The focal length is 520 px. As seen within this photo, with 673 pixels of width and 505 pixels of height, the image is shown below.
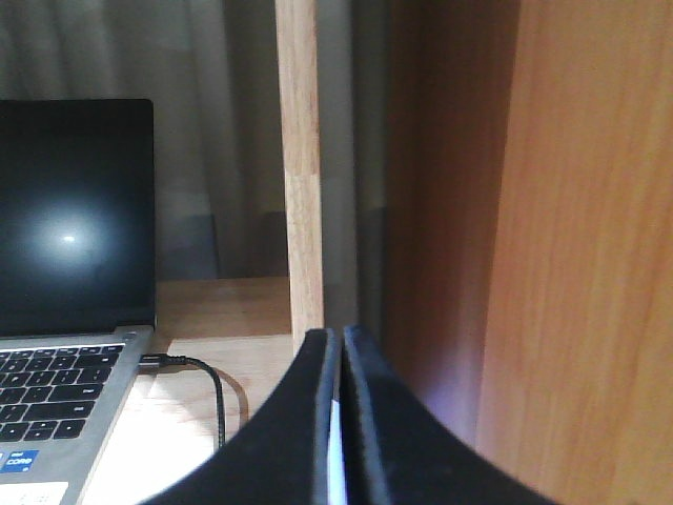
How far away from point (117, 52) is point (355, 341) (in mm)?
602

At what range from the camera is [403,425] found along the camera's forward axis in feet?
0.252

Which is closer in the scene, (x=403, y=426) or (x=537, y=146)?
(x=403, y=426)

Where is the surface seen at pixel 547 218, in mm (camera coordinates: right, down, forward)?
(110, -9, 271)

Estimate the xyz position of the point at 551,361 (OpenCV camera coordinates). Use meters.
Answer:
(0.112, 0.066, 0.272)

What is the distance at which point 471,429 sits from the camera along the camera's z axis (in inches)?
15.68

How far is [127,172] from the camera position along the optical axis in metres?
0.497

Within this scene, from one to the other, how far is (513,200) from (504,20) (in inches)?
5.54

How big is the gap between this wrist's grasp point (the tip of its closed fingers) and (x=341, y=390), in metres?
0.018

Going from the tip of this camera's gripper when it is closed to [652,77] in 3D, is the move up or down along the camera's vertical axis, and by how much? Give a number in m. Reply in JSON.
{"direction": "up", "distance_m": 0.098}

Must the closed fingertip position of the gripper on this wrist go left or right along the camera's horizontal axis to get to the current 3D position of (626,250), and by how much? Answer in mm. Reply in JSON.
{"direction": "right", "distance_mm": 127}

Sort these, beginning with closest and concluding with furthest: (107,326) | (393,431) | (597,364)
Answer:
(393,431), (597,364), (107,326)

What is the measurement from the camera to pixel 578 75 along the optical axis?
0.281 meters

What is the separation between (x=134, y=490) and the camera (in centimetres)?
33.2

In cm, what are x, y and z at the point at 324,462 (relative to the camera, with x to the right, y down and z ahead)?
(-0.1, 2.9, 6.7)

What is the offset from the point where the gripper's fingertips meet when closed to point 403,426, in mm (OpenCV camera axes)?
(10, -2, -44)

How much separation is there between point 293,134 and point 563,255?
0.148 m

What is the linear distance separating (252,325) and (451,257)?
0.667ft

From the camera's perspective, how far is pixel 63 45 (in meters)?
0.595

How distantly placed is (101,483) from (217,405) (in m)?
0.084

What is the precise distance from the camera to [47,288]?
483 millimetres

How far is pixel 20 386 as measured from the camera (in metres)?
0.406

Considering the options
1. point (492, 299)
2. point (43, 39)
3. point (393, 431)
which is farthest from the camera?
point (43, 39)

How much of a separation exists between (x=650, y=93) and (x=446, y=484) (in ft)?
0.739

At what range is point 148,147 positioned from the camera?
50.4cm

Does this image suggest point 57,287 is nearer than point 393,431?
No

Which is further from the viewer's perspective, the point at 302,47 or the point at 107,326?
the point at 107,326
